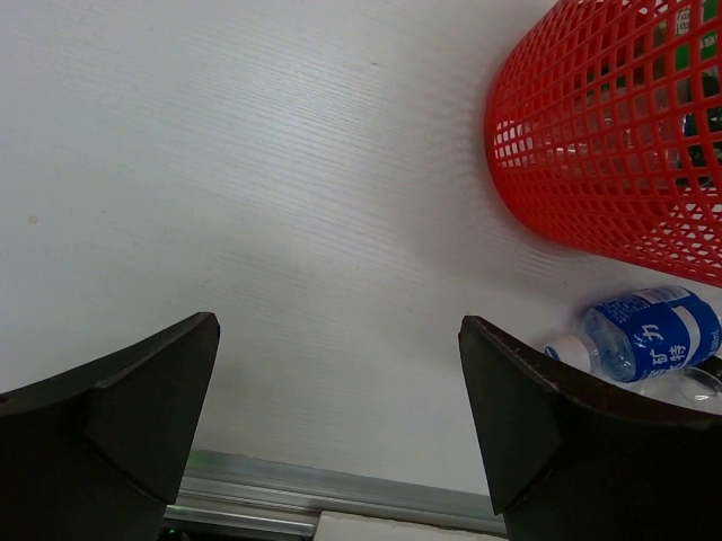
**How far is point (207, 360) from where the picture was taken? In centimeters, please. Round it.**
14 cm.

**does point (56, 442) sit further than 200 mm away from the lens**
No

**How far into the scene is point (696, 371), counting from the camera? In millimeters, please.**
Depth: 356 mm.

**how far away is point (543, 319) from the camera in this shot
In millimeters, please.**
The depth is 352 mm.

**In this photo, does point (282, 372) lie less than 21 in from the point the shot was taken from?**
Yes

